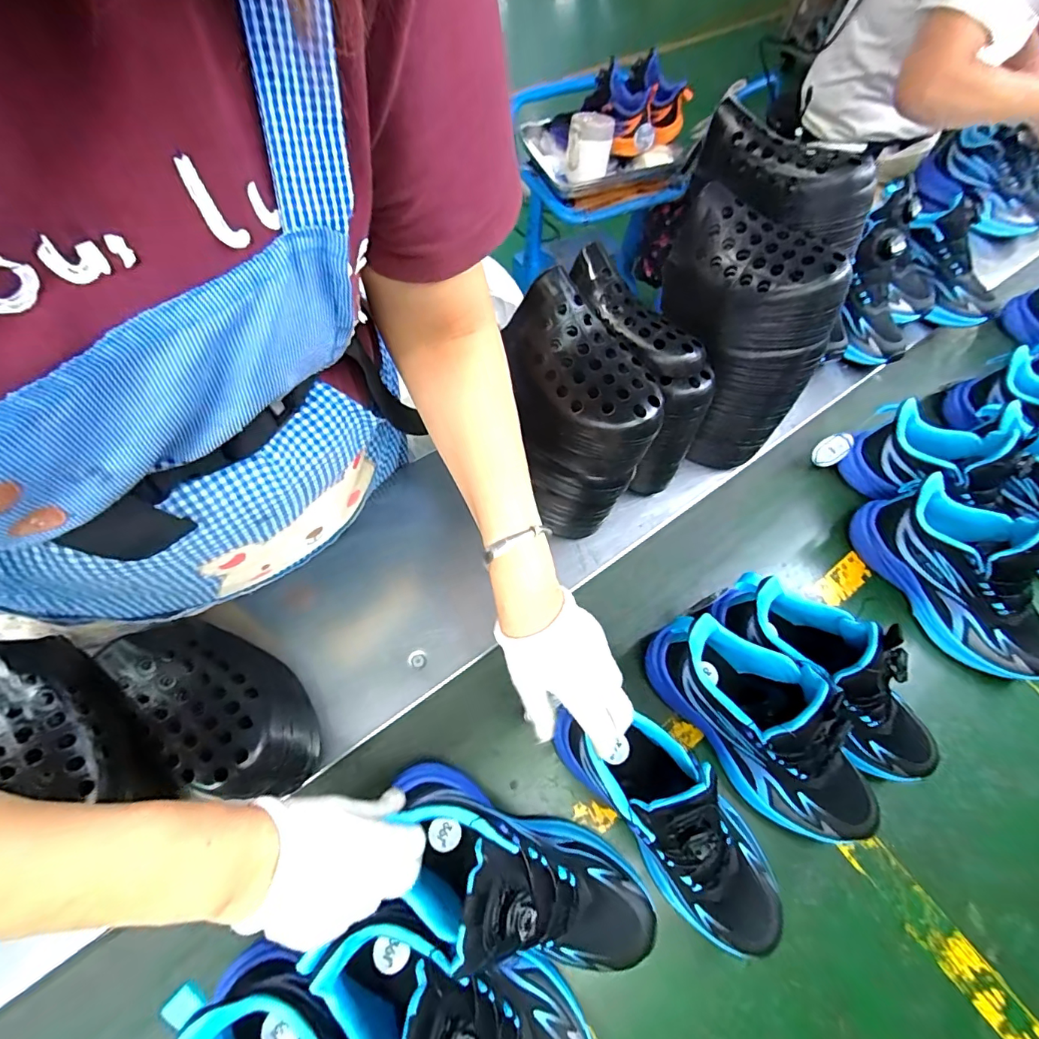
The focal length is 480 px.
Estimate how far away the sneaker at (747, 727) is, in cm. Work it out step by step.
Edge pixels: (682, 616), (866, 839)
Actual size across the line of sight ≈ 26.2 cm
Size in the image = √((866 − 682)² + (839 − 616)²) = 289 px
Depth = focal length × actual size ÷ size in the image = 480 × 26.2 ÷ 289 = 43.5 cm
